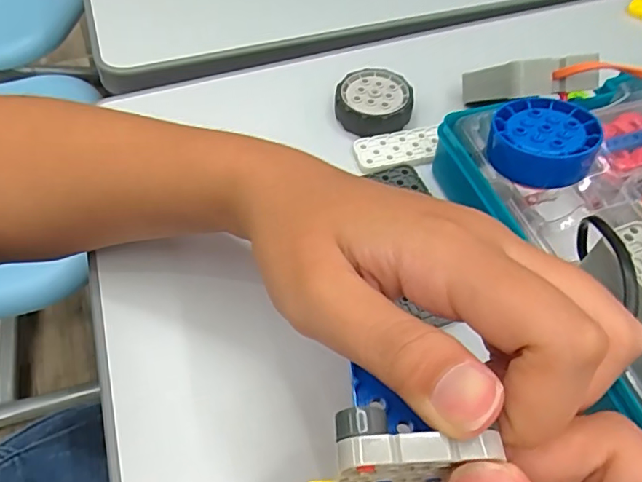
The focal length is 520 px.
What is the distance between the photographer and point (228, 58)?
36.2 cm

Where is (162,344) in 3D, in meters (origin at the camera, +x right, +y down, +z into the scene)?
(-0.078, 0.051, 0.256)

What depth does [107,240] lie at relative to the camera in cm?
25.6

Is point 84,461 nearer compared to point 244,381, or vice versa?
point 244,381

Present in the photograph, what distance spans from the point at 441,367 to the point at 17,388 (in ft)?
3.111

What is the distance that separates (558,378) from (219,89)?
320mm

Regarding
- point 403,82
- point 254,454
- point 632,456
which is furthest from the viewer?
point 403,82

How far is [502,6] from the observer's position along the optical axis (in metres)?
0.385

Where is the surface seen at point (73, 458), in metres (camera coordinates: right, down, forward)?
(-0.174, 0.153, 0.364)

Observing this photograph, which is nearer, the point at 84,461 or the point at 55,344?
the point at 84,461

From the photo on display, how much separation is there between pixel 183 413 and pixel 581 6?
39.6cm

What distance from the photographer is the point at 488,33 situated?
381 millimetres

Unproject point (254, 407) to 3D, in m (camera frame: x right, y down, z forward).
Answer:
(-0.030, 0.076, 0.236)

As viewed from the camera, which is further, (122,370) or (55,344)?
(55,344)

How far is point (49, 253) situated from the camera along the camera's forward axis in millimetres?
275

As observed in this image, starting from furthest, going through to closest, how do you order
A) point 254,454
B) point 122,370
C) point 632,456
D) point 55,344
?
point 55,344 > point 122,370 > point 254,454 > point 632,456

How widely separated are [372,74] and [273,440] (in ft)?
0.741

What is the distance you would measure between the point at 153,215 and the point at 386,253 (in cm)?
12.7

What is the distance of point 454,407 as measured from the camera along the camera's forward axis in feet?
0.365

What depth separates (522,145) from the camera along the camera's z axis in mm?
234

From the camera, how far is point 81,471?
356mm

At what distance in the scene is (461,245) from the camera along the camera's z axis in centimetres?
13.0
